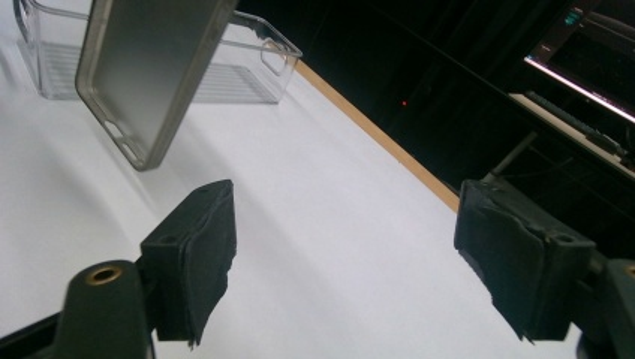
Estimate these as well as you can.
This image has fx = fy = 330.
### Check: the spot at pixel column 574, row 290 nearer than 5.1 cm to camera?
No

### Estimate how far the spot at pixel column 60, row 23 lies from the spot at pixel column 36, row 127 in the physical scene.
79 mm

